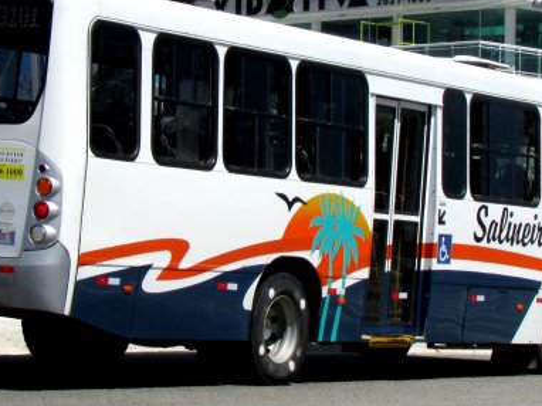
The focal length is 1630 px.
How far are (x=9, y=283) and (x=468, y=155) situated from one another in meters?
6.59

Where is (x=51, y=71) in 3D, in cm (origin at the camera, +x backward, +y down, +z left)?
(-1258, -102, 170)

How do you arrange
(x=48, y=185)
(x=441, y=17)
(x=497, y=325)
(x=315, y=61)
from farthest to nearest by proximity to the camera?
1. (x=441, y=17)
2. (x=497, y=325)
3. (x=315, y=61)
4. (x=48, y=185)

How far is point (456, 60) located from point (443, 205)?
199 cm

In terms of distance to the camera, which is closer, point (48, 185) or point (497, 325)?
point (48, 185)

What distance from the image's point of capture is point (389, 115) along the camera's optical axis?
54.0 feet

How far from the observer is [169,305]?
1365cm

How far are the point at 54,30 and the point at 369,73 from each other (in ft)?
14.4

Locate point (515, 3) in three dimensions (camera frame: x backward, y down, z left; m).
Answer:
(-63.04, -7.71, -9.46)

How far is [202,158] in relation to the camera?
13978 mm

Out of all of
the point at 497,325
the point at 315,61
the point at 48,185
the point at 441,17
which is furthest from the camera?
the point at 441,17

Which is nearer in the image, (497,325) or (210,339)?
(210,339)

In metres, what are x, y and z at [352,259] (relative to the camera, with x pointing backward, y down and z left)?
(-15.89, 0.54, -0.79)

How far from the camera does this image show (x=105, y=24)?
13.0 meters

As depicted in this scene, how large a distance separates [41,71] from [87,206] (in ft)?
3.66

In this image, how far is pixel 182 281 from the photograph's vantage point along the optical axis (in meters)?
13.8

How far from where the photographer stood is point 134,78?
13224 millimetres

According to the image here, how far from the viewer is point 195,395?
45.4ft

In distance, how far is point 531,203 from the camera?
61.0ft

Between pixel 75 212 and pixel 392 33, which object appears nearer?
pixel 75 212

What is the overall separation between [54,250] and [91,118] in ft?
3.59

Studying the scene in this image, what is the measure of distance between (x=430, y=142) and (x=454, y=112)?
1.93 ft

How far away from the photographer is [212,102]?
46.1 feet
